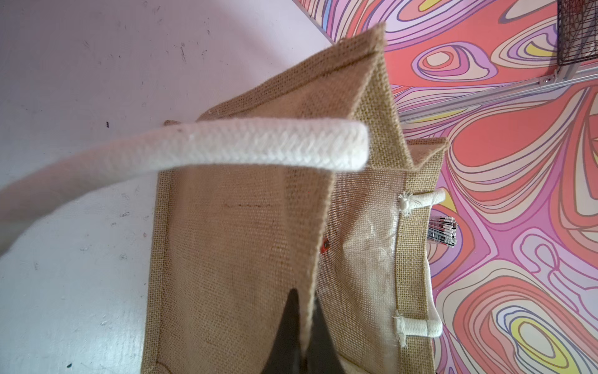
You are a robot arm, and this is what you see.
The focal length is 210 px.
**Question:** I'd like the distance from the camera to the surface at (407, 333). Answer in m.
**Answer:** Approx. 0.220m.

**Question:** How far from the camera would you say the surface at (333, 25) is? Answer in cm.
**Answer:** Approx. 53.2cm.

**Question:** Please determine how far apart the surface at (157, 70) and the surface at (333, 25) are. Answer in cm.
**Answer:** Approx. 46.6cm.

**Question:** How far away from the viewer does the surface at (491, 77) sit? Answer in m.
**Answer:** Approx. 0.666m.

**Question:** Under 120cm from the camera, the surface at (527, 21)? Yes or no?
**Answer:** Yes.

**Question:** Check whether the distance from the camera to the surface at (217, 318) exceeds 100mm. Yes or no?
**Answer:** Yes.

